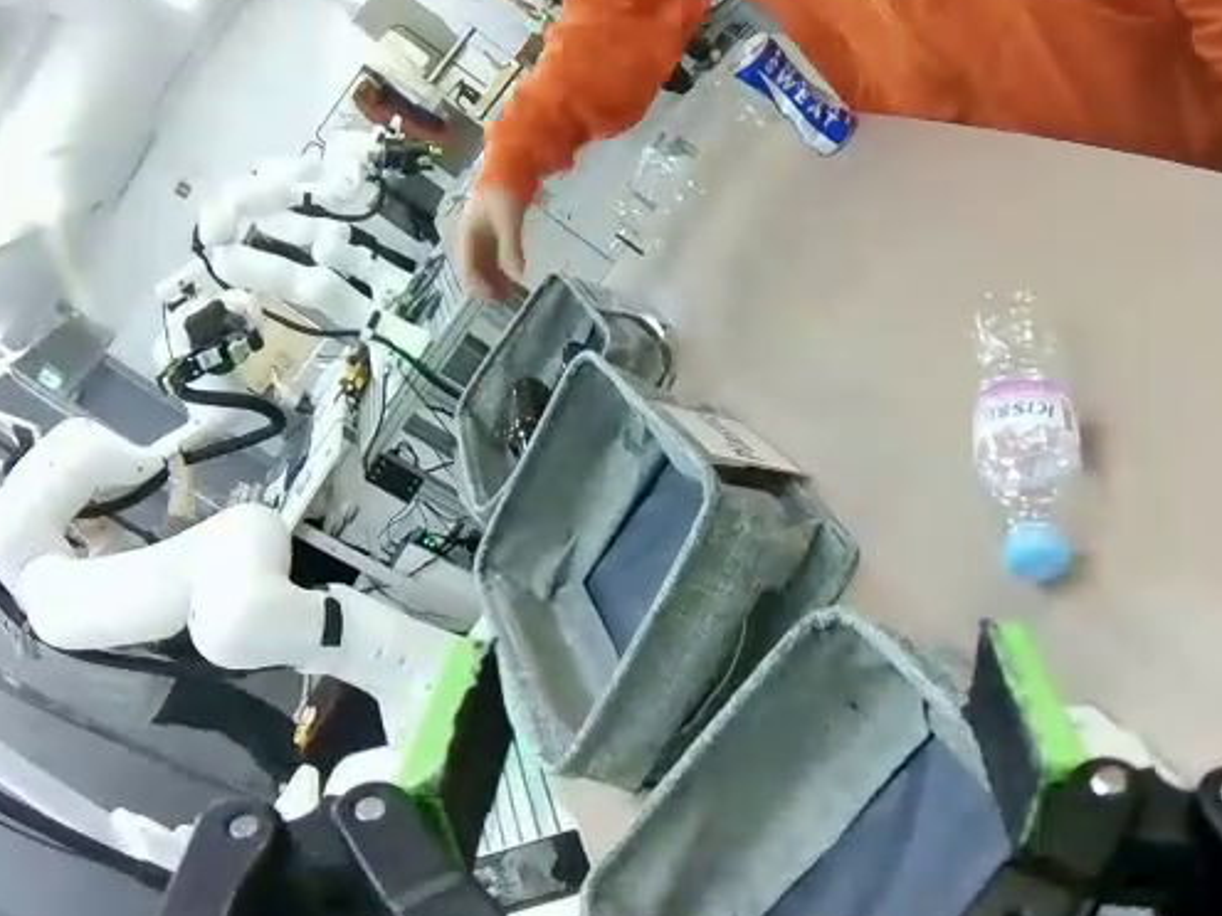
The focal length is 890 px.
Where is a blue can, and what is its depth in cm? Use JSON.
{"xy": [766, 70], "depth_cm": 79.4}
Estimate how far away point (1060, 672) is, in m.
0.381
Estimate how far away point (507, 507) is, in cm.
73.2
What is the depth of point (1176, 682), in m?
0.333
